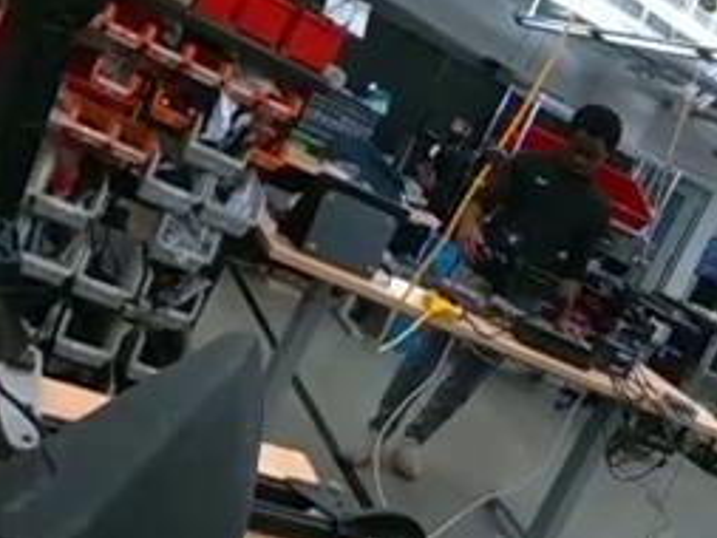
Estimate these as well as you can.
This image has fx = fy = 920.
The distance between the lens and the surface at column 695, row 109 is 4.95 m.
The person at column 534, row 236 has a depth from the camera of 2.96 m.
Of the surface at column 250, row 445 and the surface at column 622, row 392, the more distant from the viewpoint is the surface at column 622, row 392.
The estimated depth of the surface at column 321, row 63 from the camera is 2.34 m.
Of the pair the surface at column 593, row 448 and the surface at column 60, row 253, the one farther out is the surface at column 593, row 448.
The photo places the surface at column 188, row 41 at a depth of 2.18 m.
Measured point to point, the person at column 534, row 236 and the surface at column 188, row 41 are 1.32 m apart.
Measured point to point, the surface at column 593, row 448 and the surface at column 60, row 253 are 1.75 m apart.
